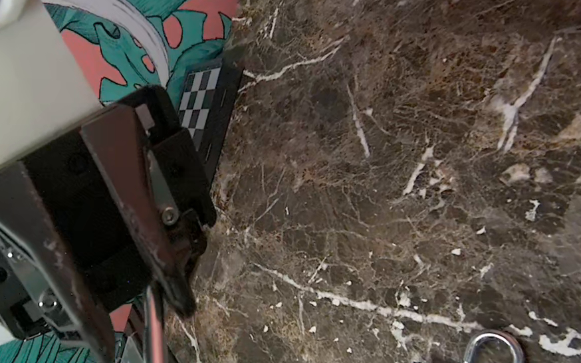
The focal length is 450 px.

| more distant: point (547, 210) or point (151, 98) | point (547, 210) |
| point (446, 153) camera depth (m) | 0.39 |
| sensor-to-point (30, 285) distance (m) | 0.14 |
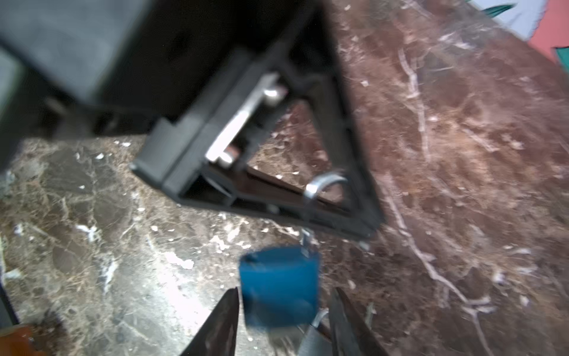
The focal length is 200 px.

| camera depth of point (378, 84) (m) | 0.28 |
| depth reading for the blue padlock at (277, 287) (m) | 0.09 |
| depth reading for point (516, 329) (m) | 0.20 |
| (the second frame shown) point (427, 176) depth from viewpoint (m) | 0.24 |
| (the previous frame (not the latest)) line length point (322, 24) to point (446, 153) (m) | 0.23 |
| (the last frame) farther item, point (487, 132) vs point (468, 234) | point (487, 132) |
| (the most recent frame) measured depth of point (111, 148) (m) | 0.24 |
